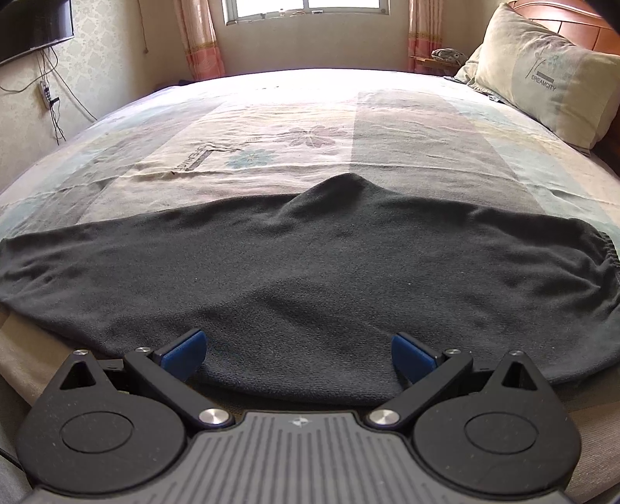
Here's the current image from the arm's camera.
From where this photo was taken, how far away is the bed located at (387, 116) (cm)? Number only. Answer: 47.4
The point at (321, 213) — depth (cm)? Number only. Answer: 24.3
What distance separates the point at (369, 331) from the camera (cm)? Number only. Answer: 16.2
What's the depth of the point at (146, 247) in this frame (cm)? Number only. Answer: 23.1
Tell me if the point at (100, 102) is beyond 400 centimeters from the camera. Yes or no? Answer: no
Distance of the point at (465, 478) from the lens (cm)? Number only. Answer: 3.4
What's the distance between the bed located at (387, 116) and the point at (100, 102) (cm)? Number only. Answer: 217.9
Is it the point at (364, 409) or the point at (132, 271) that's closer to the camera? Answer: point at (364, 409)
